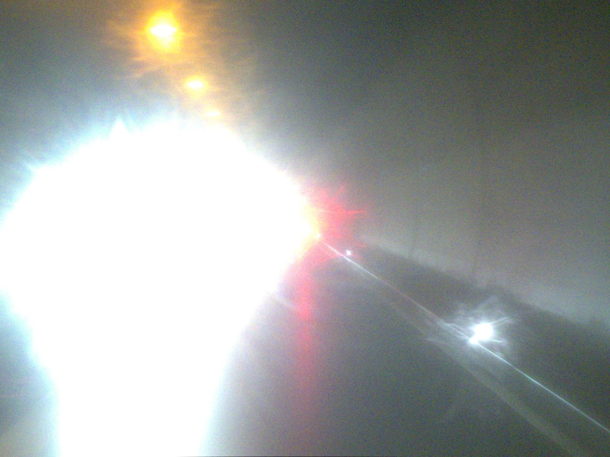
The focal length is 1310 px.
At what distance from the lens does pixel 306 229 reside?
29192mm

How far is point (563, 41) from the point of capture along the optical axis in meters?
16.5

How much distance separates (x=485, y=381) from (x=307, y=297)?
57.6ft

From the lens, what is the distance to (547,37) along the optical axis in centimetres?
1666

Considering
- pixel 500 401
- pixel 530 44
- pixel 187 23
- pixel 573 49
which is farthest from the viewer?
pixel 187 23

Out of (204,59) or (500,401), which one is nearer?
(500,401)

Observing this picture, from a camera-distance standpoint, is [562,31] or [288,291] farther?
[288,291]

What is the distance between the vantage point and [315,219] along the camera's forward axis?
1157 inches

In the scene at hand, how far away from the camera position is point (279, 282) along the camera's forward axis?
1150 inches

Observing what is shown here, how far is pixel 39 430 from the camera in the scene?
905 centimetres

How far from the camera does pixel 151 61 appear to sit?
31.0 metres

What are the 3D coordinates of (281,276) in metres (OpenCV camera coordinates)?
(-0.53, 1.06, 29.13)

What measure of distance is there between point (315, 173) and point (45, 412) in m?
19.9

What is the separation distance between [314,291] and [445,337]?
13.8 meters

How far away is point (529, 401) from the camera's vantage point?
1051cm

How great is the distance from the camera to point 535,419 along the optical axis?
376 inches

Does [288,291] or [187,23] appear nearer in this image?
[187,23]

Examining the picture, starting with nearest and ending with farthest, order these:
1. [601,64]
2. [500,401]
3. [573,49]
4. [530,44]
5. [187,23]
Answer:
[500,401] → [601,64] → [573,49] → [530,44] → [187,23]

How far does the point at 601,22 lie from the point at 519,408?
18.4 feet

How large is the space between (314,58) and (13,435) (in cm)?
2322

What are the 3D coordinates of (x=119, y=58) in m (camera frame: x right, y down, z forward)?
(-4.39, -3.99, 30.79)

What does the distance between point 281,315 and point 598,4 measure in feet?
52.9

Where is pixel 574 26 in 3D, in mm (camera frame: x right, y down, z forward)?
(3170, -2364, 15421)
